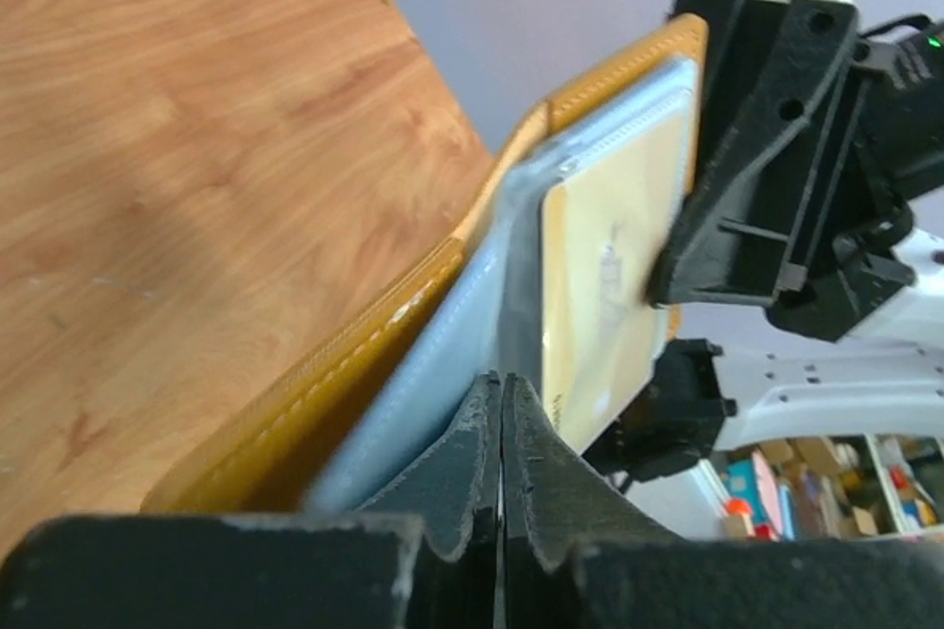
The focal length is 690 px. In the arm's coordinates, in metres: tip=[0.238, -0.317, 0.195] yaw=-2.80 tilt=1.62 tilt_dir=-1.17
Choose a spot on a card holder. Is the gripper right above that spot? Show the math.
Card holder: pixel (250, 468)
Where the gripper would land: (62, 583)
Offset right in the image ≈ -0.054 m, ignoring height (the point only appears right of the landing spot because of the viewpoint)
Offset up in the image ≈ -0.045 m, ignoring height (the point only appears above the landing spot because of the viewpoint)
Image right, in the arm's axes = (cos(yaw), sin(yaw)) = (cos(-2.80), sin(-2.80)) = (-0.942, -0.335)
Image up, in the arm's axes = (-sin(yaw), cos(yaw)) = (0.335, -0.942)
Move = offset right × image right + offset up × image up = -0.054 × (-0.942, -0.335) + (-0.045) × (0.335, -0.942) = (0.036, 0.060) m
New position = tip + move = (0.238, -0.317) + (0.036, 0.060) = (0.274, -0.257) m
Length of the move = √(0.036² + 0.060²) = 0.070 m
Lined up (within 0.02 m)? 0.070 ≥ 0.02, so no
